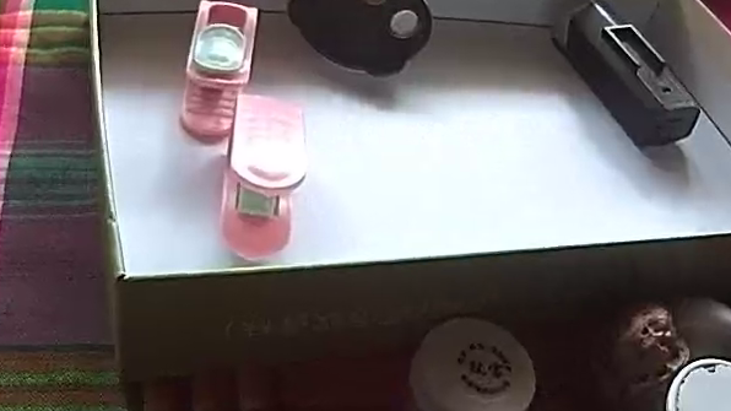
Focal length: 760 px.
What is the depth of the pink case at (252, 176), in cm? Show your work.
True size ≈ 1.6 cm
Edges: (226, 172), (299, 184)
Size in the image = √((299 - 226)² + (184 - 172)²) = 74 px
Depth = focal length × true size / size in the image = 760 × 1.6 / 74 = 16.4 cm
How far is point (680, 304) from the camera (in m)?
0.179
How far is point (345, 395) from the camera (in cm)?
16.6
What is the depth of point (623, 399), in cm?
16.1
